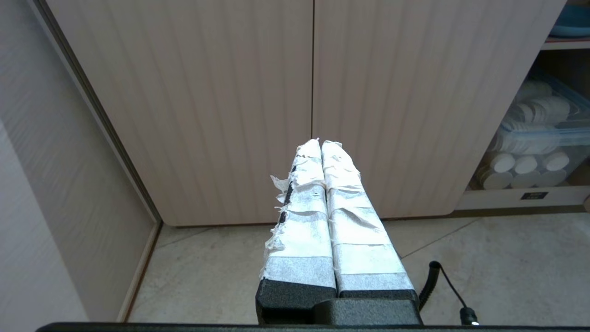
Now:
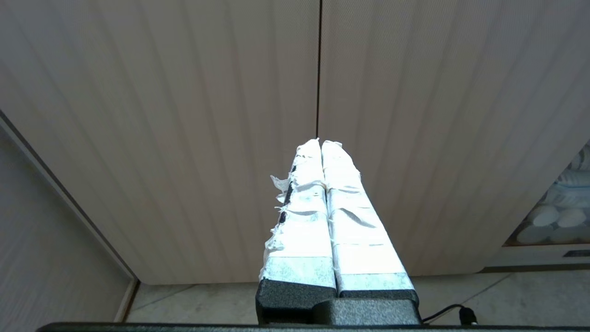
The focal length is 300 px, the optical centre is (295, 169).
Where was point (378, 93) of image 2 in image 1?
[357, 42]
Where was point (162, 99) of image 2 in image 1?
[197, 47]
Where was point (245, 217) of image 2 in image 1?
[255, 154]
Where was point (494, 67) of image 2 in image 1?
[441, 21]
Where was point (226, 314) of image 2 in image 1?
[237, 250]
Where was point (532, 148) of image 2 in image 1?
[478, 91]
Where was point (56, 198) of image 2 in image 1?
[102, 139]
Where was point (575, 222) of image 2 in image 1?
[529, 169]
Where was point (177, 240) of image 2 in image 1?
[198, 178]
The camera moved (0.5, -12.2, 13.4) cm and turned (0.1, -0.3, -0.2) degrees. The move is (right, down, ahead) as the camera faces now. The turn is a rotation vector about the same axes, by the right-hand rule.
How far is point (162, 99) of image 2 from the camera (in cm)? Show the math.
Same point in image 1: (197, 47)
Lens distortion: small
Corrected for the turn = (197, 47) rotated by (-0.1, 0.3, 0.2) degrees = (199, 47)
Shift in y = 47 - 99 = -52 px
Pixels from centre = 47 - 169 = -122 px
Depth = (focal length * move down - pixels from centre * move ahead) / shift = (300 * (-12.2) - (-122) * 13.4) / (-52) = (-3660 - (-1634.8)) / (-52) = -2025.2 / (-52) = 38.9 cm
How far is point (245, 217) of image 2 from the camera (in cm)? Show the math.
Same point in image 1: (255, 154)
Lens distortion: small
Corrected for the turn = (255, 154) rotated by (-0.1, 0.3, 0.2) degrees = (257, 154)
Shift in y = 154 - 217 = -63 px
Pixels from centre = 154 - 169 = -15 px
Depth = (focal length * move down - pixels from centre * move ahead) / shift = (300 * (-12.2) - (-15) * 13.4) / (-63) = (-3660 - (-201)) / (-63) = -3459 / (-63) = 54.9 cm
